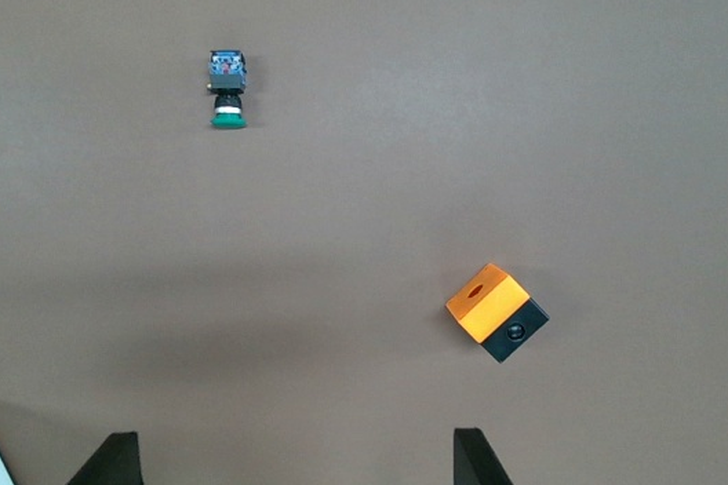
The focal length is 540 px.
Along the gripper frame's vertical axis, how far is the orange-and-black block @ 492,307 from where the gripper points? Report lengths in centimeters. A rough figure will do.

Shift 5 centimetres down.

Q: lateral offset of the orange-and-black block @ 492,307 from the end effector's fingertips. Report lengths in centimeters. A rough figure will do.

18 centimetres to the right, approximately.

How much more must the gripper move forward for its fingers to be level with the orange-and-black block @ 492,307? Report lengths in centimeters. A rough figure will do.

Roughly 38 centimetres ahead of the tips.

